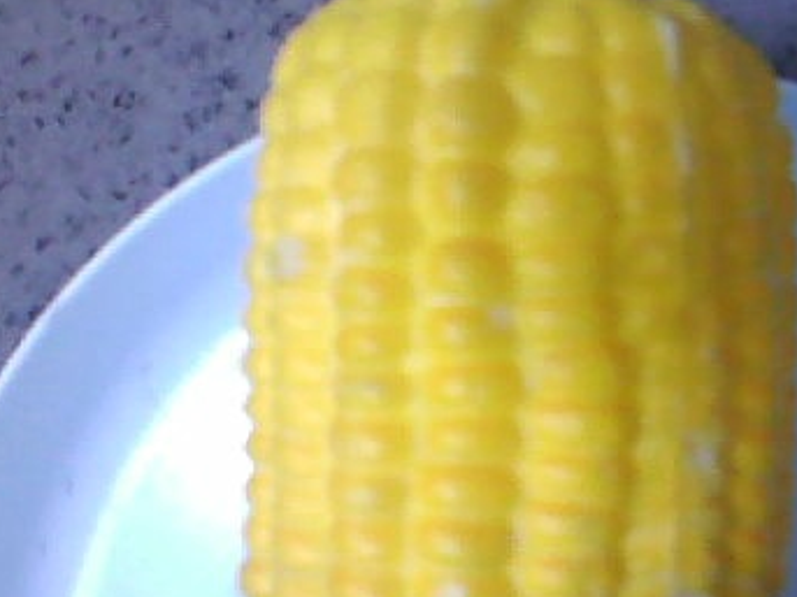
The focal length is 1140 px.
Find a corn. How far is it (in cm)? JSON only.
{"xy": [523, 312], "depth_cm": 8.5}
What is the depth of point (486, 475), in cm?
8.5
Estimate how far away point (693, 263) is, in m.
0.089
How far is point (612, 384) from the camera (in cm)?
8.5
